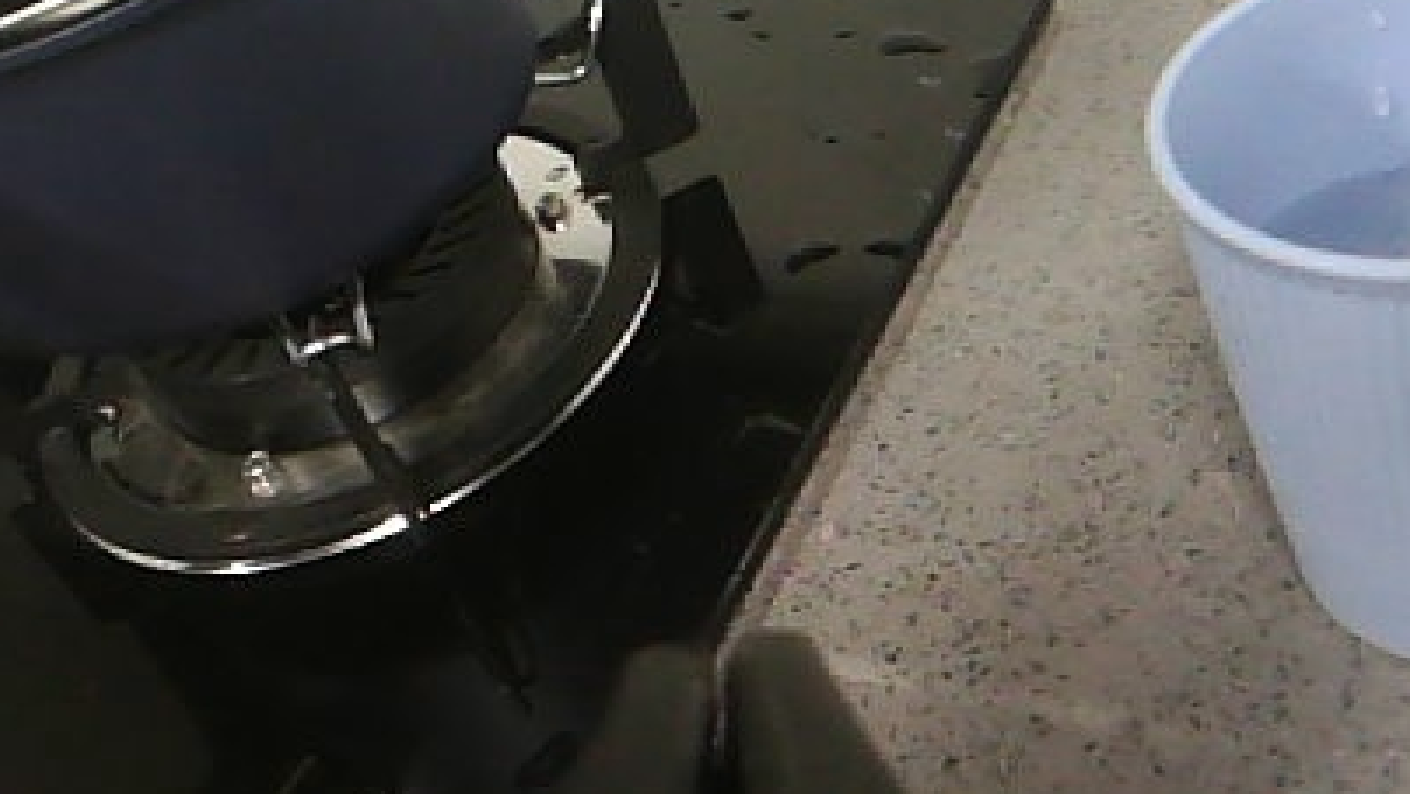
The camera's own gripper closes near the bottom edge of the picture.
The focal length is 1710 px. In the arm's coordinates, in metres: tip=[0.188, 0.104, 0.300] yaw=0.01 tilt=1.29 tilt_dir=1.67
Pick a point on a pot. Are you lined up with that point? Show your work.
Pot: pixel (162, 33)
Spot straight below the gripper: below the image
Offset right in the image ≈ -0.123 m
Offset up in the image ≈ 0.226 m
Image right, in the arm's axes = (cos(yaw), sin(yaw)) = (cos(0.01), sin(0.01)) = (1.000, 0.010)
Image up, in the arm's axes = (-sin(yaw), cos(yaw)) = (-0.010, 1.000)
Move = offset right × image right + offset up × image up = -0.123 × (1.000, 0.010) + 0.226 × (-0.010, 1.000) = (-0.125, 0.225) m
Target = tip + move = (0.188, 0.104) + (-0.125, 0.225) = (0.063, 0.329) m
Distance to move = √((-0.125)² + 0.225²) = 0.257 m
Lined up (within 0.02 m)? 0.257 ≥ 0.02, so no
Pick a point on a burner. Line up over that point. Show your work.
Burner: pixel (316, 435)
Spot straight below the gripper: below the image
Offset right in the image ≈ -0.152 m
Offset up in the image ≈ 0.241 m
Image right, in the arm's axes = (cos(yaw), sin(yaw)) = (cos(0.01), sin(0.01)) = (1.000, 0.010)
Image up, in the arm's axes = (-sin(yaw), cos(yaw)) = (-0.010, 1.000)
Move = offset right × image right + offset up × image up = -0.152 × (1.000, 0.010) + 0.241 × (-0.010, 1.000) = (-0.154, 0.239) m
Target = tip + move = (0.188, 0.104) + (-0.154, 0.239) = (0.034, 0.343) m
Distance to move = √((-0.154)² + 0.239²) = 0.284 m
Lined up to begin with (within 0.02 m)? 0.284 ≥ 0.02, so no
